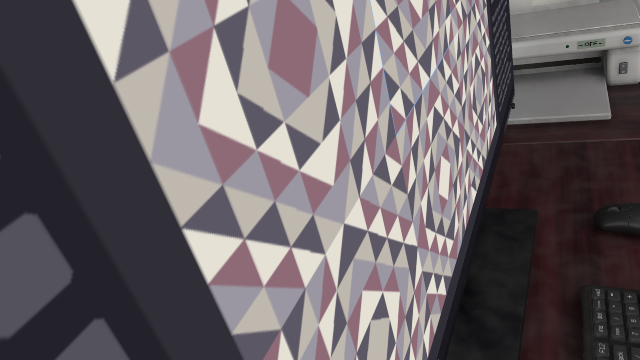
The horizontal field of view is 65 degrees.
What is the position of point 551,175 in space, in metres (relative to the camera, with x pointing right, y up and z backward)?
(0.459, 0.009, -1.001)

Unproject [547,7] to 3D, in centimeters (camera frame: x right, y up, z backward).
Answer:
(64.5, 48.9, -143.1)

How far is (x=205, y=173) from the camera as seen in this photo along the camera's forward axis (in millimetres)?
202

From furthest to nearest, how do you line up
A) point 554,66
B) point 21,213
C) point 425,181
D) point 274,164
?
point 554,66 > point 425,181 > point 274,164 > point 21,213

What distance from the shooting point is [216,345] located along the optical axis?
209mm

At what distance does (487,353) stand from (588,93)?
2.671 feet

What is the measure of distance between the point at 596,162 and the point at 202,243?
99.9 centimetres

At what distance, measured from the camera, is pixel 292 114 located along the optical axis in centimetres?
26.2

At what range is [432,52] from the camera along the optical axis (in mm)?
499

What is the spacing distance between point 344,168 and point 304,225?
0.060 meters

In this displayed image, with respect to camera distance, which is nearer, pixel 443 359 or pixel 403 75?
pixel 403 75

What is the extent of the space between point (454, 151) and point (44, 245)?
506 millimetres

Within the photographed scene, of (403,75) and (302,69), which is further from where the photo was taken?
(403,75)

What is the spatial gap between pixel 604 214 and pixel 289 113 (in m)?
0.753

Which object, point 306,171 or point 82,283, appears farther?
point 306,171

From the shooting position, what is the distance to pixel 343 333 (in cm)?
32.0

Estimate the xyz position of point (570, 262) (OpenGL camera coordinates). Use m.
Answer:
(0.394, -0.130, -0.794)

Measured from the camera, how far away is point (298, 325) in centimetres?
26.9

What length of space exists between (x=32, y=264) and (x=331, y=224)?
0.186 m

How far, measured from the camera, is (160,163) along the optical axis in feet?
0.592

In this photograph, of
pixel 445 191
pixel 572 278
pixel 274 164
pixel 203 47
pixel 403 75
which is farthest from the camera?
pixel 572 278

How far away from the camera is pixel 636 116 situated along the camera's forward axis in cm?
110.8

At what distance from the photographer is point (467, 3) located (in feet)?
2.109
